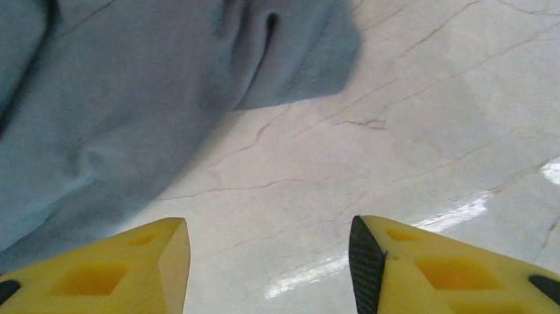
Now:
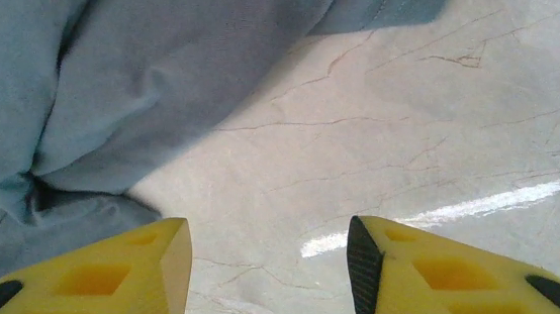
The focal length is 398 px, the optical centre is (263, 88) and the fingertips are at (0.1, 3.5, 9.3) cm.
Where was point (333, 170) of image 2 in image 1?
[271, 230]
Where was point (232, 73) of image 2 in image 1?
[166, 149]
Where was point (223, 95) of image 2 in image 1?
[159, 170]
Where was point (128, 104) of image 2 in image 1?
[66, 184]
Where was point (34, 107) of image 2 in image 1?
out of view
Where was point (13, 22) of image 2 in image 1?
out of view
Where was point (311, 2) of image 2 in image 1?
[231, 86]
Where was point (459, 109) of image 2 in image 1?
[373, 166]
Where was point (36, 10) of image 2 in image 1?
out of view
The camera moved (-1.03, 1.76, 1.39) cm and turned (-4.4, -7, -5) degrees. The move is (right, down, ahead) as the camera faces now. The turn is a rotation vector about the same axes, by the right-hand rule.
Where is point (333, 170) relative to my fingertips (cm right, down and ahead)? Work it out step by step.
In image 1: (271, 230)
Lens distortion: small
Without the rotation = (271, 230) rotated by (4.4, 7, 5) degrees = (308, 200)
Parallax in y = 200 − 170 = 30 px
Pixels from centre = 200 − 88 = 112 px
Depth = (focal length × move down − pixels from centre × move ahead) / parallax = (398 × 1.76 − 112 × 1.39) / 30 = (700.48 − 155.68) / 30 = 544.8 / 30 = 18.2 cm
Right of the camera = (x − centre x) × depth / focal length = (333 − 263) × 18.2 / 398 = 3.2 cm
Down from the camera = (y − centre y) × depth / focal length = (170 − 88) × 18.2 / 398 = 3.7 cm
Offset = (right, down, depth) − fingertips = (3.2, 3.7, 18.2) − (0.1, 3.5, 9.3) = (3.1, 0.2, 8.9) cm
Between the fingers? no
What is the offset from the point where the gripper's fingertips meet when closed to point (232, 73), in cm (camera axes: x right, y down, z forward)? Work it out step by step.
In image 1: (166, 149)
Lens distortion: small
Without the rotation = (166, 149) rotated by (4.4, 7, 5) degrees = (213, 111)
Parallax in y = 111 − 73 = 38 px
Pixels from centre = 111 − 88 = 23 px
Depth = (focal length × move down − pixels from centre × move ahead) / parallax = (398 × 1.76 − 23 × 1.39) / 38 = (700.48 − 31.97) / 38 = 668.51 / 38 = 17.6 cm
Right of the camera = (x − centre x) × depth / focal length = (232 − 263) × 17.6 / 398 = -1.4 cm
Down from the camera = (y − centre y) × depth / focal length = (73 − 88) × 17.6 / 398 = -0.7 cm
Offset = (right, down, depth) − fingertips = (-1.4, -0.7, 17.6) − (0.1, 3.5, 9.3) = (-1.5, -4.2, 8.3) cm
Between the fingers? no
